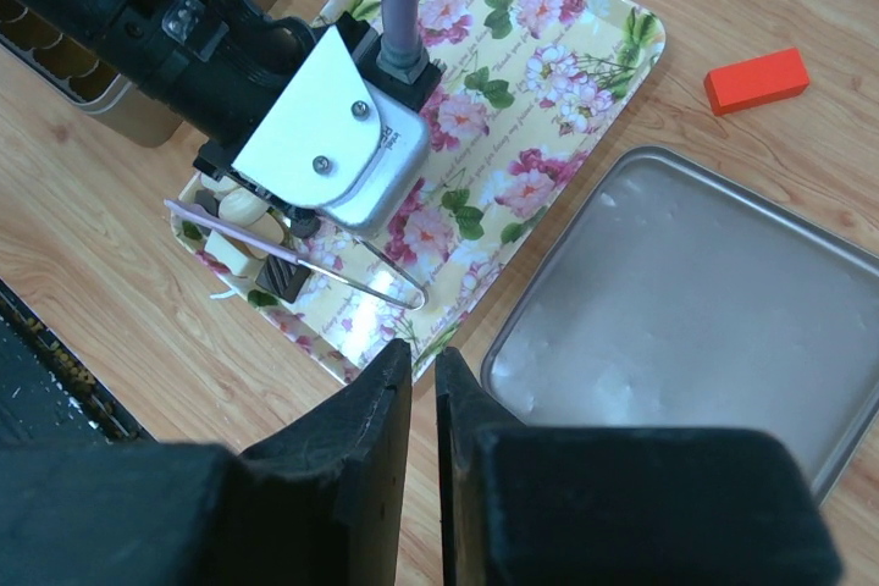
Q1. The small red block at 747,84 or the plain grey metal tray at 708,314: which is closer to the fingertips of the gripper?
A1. plain grey metal tray

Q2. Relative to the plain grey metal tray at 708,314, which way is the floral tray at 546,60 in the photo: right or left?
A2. left

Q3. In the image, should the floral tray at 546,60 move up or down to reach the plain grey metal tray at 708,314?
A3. down

